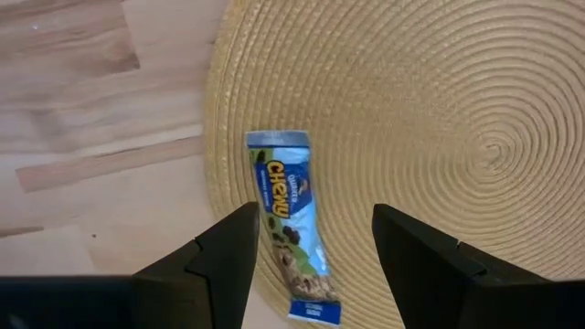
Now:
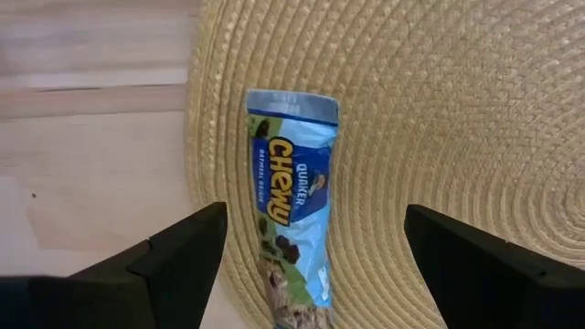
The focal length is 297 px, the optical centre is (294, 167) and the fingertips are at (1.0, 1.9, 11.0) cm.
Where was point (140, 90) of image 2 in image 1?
[169, 144]
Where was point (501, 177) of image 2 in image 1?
[424, 161]
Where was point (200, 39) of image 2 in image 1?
[209, 105]
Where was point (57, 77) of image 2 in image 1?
[107, 145]
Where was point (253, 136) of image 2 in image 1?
[254, 163]
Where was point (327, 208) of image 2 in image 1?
[313, 202]
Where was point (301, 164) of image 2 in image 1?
[290, 175]
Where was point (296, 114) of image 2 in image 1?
[281, 144]
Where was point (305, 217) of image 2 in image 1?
[300, 210]
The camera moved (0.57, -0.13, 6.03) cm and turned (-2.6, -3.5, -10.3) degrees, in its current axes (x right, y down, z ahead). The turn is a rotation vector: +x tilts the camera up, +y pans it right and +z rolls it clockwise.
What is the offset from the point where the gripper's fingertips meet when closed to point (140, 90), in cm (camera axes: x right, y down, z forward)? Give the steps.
Match in image 1: (169, 144)
Lens distortion: small
Corrected for the turn = (169, 144) rotated by (2.6, 3.5, 10.3) degrees = (196, 111)
Shift in x = 196 − 140 = 56 px
Pixels from centre = 196 − 294 = -98 px
Depth = (focal length × move right − pixels from centre × move ahead) ÷ shift = (297 × 0.57 − (-98) × 6.03) ÷ 56 = (169.29 − (-590.94)) ÷ 56 = 760.23 ÷ 56 = 13.6 cm
Right of the camera ≈ -7.2 cm
Down from the camera ≈ -3.6 cm
Offset = (right, down, depth) − fingertips = (-7.2, -3.6, 13.6) − (1.0, 1.9, 11.0) = (-8.2, -5.5, 2.6) cm
Between the fingers? no
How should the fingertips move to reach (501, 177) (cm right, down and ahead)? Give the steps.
Match in image 1: (424, 161)
Lens distortion: small
Corrected for the turn = (424, 161) rotated by (2.6, 3.5, 10.3) degrees = (446, 173)
Shift in x = 446 − 501 = -55 px
Pixels from centre = 446 − 294 = 152 px
Depth = (focal length × move right − pixels from centre × move ahead) ÷ shift = (297 × 0.57 − 152 × 6.03) ÷ (-55) = (169.29 − 916.56) ÷ (-55) = -747.27 ÷ (-55) = 13.6 cm
Right of the camera = (x − centre x) × depth ÷ focal length = (501 − 294) × 13.6 ÷ 297 = 9.5 cm
Down from the camera = (y − centre y) × depth ÷ focal length = (177 − 167) × 13.6 ÷ 297 = 0.5 cm
Offset = (right, down, depth) − fingertips = (9.5, 0.5, 13.6) − (1.0, 1.9, 11.0) = (8.5, -1.4, 2.6) cm
Between the fingers? no
